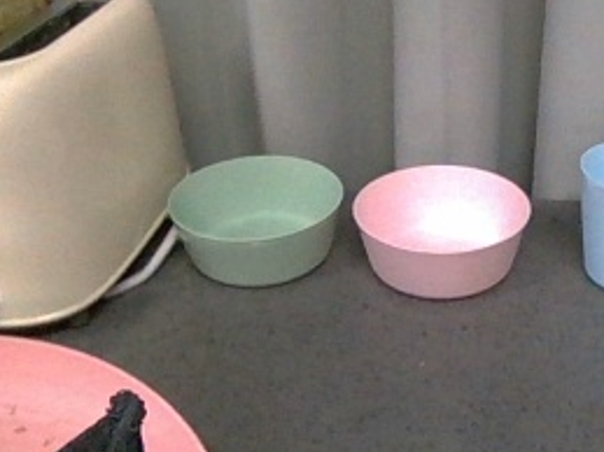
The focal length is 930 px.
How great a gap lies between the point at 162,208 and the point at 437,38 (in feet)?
0.760

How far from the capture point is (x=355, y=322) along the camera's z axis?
0.590 meters

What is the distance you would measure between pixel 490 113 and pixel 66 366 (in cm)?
38.8

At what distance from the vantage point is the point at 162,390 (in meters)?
0.550

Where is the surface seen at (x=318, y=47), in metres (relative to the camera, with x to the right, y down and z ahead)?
(0.014, -0.134, 0.703)

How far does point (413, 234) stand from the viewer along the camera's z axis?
668mm

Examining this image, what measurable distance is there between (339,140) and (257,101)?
0.234 ft

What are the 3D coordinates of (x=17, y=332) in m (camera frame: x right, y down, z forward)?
(-0.172, 0.065, 0.602)

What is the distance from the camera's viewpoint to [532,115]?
2.351 feet

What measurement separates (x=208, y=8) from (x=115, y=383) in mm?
382

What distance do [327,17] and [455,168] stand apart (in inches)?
5.80

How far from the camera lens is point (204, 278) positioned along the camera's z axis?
0.648 meters

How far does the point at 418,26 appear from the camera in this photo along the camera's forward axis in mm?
660

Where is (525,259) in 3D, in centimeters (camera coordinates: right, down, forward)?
(15.8, 2.4, 63.9)

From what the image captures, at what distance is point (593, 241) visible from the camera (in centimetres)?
59.4

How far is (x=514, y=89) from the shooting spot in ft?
2.299

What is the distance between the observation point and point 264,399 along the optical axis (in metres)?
0.536

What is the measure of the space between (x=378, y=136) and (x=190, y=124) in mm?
155
